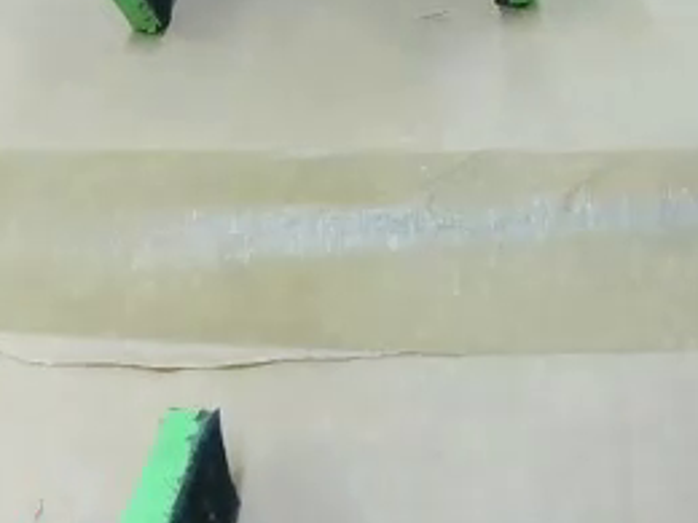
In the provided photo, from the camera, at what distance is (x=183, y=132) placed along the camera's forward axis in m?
0.20

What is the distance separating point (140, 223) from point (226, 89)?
3.8 cm

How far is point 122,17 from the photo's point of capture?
221mm

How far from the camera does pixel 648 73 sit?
191mm

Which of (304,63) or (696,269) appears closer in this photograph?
(696,269)

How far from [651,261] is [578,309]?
0.054 ft

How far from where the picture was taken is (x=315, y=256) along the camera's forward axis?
0.579 feet

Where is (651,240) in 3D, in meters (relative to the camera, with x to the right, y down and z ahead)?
(0.053, -0.003, 0.167)

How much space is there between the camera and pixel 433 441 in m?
0.15

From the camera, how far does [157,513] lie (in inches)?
4.73

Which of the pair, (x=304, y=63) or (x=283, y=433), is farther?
(x=304, y=63)

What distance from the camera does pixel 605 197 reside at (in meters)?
0.18

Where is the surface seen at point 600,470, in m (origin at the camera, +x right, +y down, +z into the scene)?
(0.038, 0.033, 0.144)

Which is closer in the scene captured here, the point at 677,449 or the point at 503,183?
the point at 677,449

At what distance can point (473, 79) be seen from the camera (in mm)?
196

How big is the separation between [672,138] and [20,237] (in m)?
0.13

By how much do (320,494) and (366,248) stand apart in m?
0.05

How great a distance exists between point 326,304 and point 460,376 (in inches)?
1.07

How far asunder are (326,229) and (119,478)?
2.50 inches

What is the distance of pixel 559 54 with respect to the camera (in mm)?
197

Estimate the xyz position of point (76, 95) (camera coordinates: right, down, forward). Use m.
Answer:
(-0.061, -0.036, 0.208)
